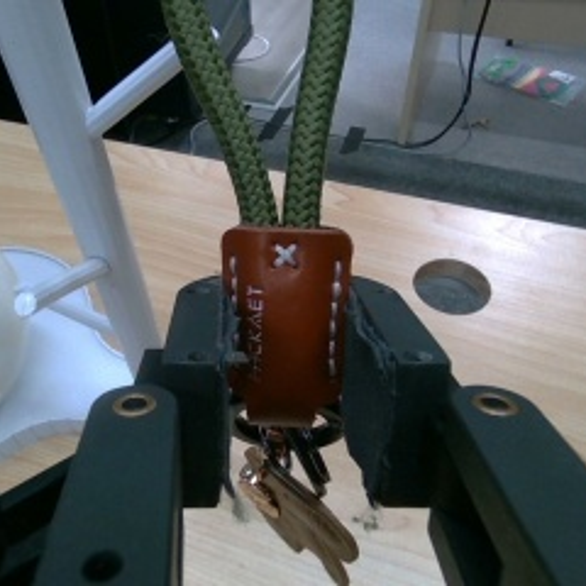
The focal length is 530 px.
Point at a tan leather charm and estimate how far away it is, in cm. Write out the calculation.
Position in the image: (286, 262)
Edge pixels: (286, 228), (286, 426)
Apparent span = 426 - 228 = 198 px
Physical span: about 3.5 cm
Depth = focal length * physical span / apparent span = 530 * 3.5 / 198 = 9.4 cm
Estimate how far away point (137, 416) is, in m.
0.068
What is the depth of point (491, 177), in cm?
143.0
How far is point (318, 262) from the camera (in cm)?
9.0
